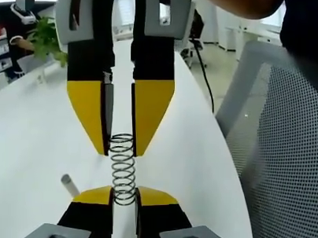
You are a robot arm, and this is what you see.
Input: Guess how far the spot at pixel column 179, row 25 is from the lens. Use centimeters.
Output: Depth: 8 cm.
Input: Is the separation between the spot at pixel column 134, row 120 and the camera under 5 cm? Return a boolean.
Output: False
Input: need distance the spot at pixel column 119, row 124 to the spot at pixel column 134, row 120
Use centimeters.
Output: ~25 cm
